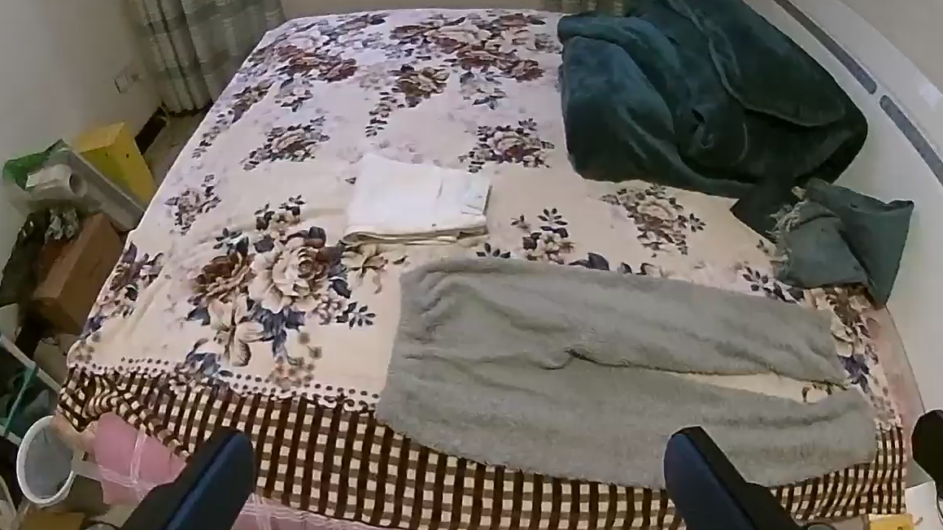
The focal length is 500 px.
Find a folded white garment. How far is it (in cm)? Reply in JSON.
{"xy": [417, 201], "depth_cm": 99.3}
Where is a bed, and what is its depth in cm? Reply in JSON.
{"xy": [324, 465], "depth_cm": 68.7}
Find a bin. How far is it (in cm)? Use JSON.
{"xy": [47, 457], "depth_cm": 99.1}
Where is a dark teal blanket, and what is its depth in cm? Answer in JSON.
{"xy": [698, 91], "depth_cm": 98.2}
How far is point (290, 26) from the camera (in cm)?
160.1
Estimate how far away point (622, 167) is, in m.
1.041
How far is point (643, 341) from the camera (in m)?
0.797
